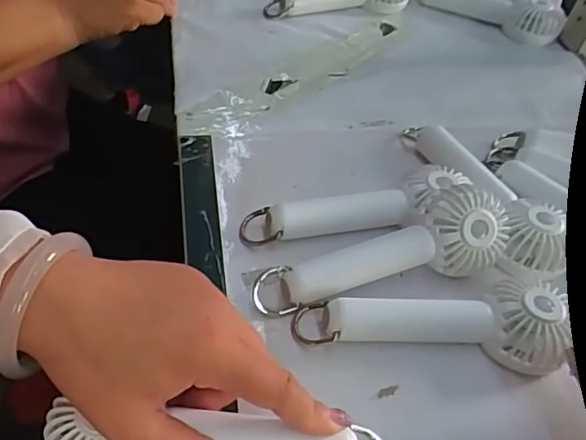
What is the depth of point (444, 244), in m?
0.32
